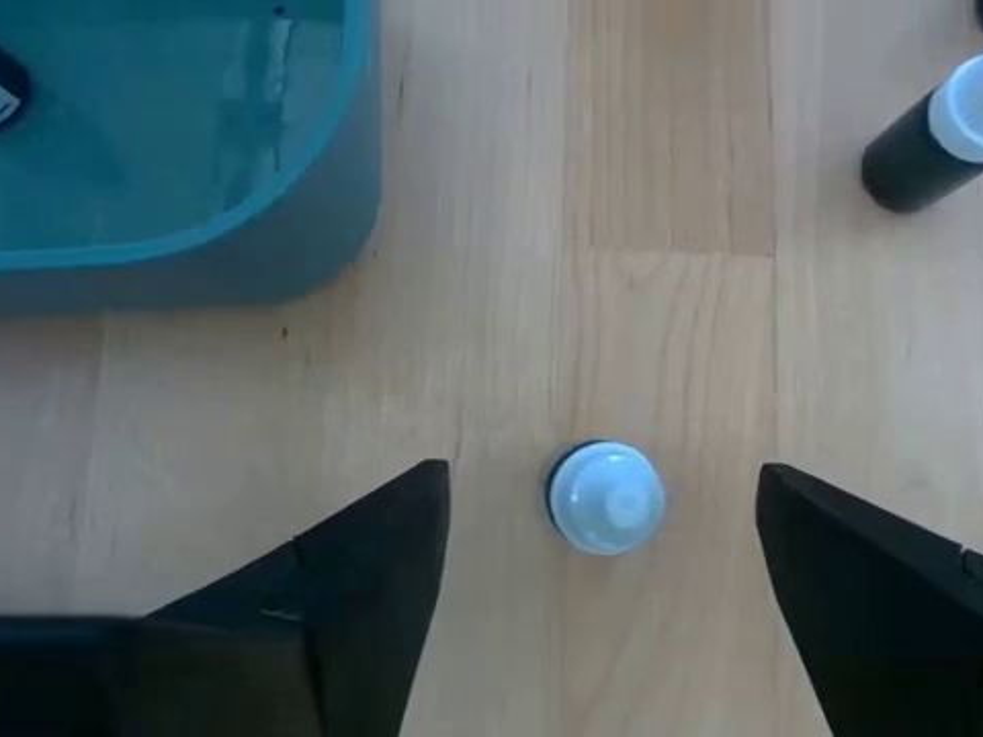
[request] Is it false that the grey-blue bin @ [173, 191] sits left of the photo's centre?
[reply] no
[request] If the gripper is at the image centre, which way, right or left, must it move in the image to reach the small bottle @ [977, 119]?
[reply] right
